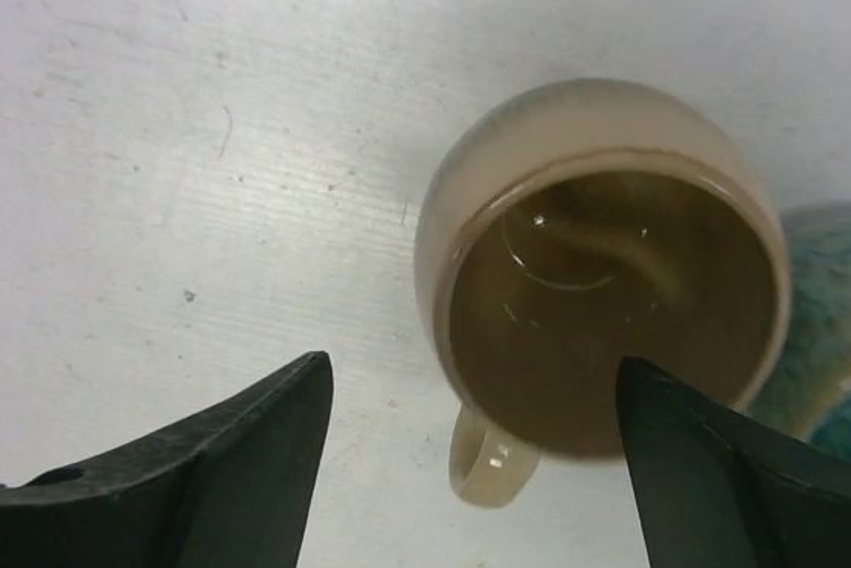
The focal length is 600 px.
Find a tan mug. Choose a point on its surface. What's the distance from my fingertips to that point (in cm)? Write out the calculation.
Where the fingertips would meet: at (478, 364), depth ≈ 14.9 cm
Tan mug: at (598, 229), depth ≈ 21.1 cm
Forward = object depth - fingertip depth = 21.1 - 14.9 = 6.2 cm
Right of the fingertips ≈ 4.1 cm
Down from the fingertips ≈ -3.9 cm
Total distance = √(forward² + right² + down²) = √(6.2² + 4.1² + (-3.9)²) = 8.4 cm
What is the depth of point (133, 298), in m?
0.236
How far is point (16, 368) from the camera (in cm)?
25.1
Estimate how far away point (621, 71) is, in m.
0.197
